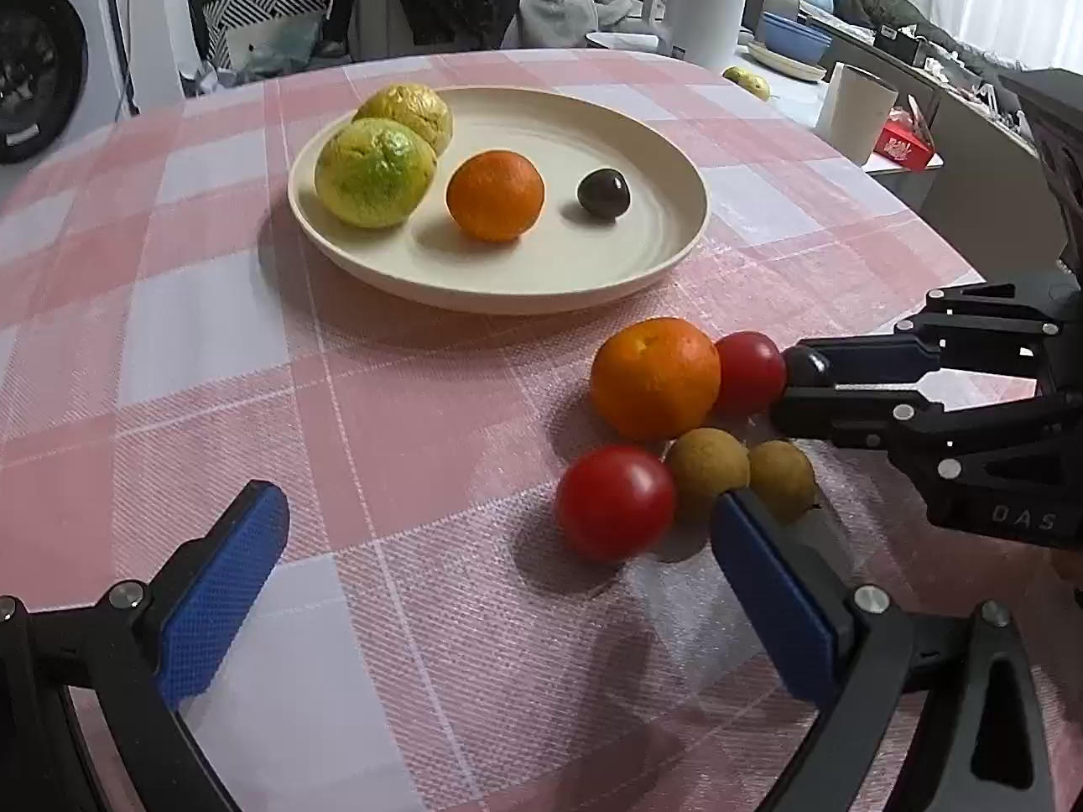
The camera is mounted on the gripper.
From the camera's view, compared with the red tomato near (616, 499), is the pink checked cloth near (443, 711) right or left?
left
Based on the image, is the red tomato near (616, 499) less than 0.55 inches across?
Nope.
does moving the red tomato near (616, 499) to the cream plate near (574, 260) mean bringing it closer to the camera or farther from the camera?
farther
